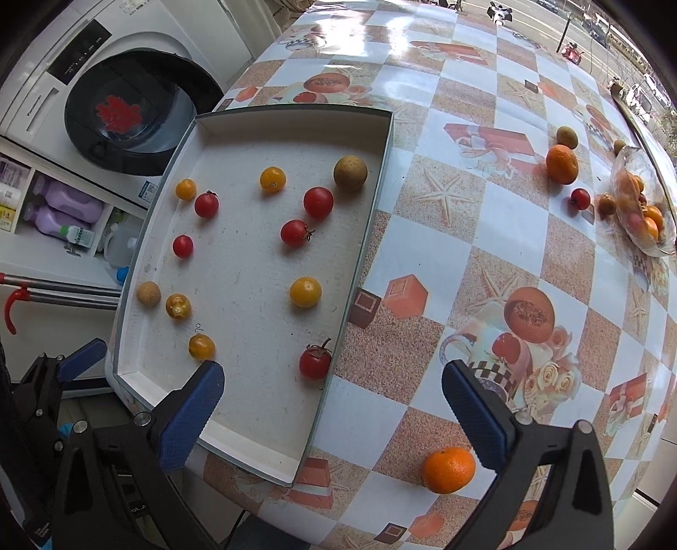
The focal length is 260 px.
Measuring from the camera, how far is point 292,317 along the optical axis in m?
0.189

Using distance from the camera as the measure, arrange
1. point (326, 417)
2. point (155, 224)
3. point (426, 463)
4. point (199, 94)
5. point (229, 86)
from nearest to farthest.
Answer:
point (426, 463) → point (326, 417) → point (155, 224) → point (199, 94) → point (229, 86)

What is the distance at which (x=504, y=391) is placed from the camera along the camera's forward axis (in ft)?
0.505

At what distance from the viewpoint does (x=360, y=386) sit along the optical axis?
0.582 ft

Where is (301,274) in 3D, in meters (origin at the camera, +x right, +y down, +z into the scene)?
(-0.022, -0.011, 0.192)

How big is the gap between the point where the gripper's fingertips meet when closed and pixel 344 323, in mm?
27

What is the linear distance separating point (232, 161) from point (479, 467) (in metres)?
0.355

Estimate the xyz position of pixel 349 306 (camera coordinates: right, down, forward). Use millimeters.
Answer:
(10, 10, 151)

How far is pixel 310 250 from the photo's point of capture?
0.635 ft

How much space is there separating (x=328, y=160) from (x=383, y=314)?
13.4cm

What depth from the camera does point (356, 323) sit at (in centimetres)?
18.4

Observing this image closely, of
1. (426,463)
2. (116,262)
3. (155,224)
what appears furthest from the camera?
(116,262)

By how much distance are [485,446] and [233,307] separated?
0.192 m

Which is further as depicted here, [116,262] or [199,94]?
[116,262]

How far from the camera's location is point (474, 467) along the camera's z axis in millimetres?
128

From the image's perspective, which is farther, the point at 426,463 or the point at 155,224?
the point at 155,224

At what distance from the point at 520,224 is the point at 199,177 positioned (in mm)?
306

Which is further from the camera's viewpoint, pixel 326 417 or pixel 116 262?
pixel 116 262

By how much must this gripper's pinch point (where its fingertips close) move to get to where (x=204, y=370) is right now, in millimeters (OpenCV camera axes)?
(-54, -3, -35)

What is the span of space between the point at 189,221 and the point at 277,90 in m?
0.182

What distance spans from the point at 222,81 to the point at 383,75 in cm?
103.1

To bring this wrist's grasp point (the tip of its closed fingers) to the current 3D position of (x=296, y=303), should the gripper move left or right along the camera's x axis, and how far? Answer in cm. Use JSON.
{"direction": "left", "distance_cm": 2.5}

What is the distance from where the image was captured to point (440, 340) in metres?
0.170

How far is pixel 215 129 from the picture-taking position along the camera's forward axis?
0.222m

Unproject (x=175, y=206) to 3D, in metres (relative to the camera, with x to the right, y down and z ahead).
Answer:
(-0.166, -0.088, 0.231)

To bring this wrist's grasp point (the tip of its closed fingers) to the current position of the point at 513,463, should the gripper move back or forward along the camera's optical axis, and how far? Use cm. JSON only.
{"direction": "back", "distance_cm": 8.5}

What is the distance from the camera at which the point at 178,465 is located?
61 mm
